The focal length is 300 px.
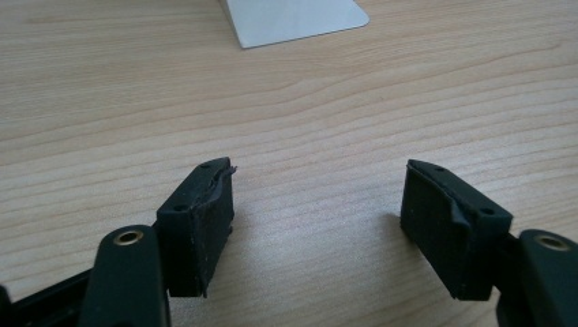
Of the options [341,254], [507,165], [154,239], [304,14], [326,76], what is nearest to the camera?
[154,239]

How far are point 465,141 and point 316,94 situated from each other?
70mm

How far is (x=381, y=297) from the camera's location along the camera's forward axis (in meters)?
0.093

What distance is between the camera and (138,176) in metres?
0.118

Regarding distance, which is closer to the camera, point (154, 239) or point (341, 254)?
point (154, 239)

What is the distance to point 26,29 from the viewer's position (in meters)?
0.176

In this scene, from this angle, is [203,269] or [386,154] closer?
[203,269]

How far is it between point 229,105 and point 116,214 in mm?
67

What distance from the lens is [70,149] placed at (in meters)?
0.126

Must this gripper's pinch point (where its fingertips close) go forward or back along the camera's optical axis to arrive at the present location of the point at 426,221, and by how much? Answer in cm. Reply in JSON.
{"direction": "back", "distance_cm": 3.2}

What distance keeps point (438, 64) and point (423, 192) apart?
109mm

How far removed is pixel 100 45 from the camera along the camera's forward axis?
16.8 cm

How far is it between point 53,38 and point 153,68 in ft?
0.231

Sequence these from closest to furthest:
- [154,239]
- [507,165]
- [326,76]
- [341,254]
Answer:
[154,239], [341,254], [507,165], [326,76]

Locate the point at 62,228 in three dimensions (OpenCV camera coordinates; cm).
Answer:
(-8.2, 2.3, 10.6)

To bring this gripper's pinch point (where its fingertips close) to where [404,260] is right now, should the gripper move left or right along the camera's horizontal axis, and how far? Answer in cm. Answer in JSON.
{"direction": "right", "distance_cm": 2.9}

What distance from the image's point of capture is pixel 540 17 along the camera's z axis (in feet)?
0.616

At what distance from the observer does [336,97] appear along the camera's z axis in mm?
144

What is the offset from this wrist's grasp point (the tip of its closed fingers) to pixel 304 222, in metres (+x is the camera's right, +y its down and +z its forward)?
(-0.005, 0.015, -0.005)

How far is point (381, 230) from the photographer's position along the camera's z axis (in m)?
0.106

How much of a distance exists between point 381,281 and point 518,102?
116mm

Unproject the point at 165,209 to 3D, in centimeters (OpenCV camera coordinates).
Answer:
(-2.7, 1.0, 6.5)

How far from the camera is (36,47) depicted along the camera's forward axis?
0.166 metres

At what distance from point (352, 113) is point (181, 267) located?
10.1 centimetres

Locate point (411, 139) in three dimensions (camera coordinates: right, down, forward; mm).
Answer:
(54, -10, 129)

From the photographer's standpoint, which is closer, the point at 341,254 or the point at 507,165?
the point at 341,254

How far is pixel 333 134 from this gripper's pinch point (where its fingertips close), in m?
0.029
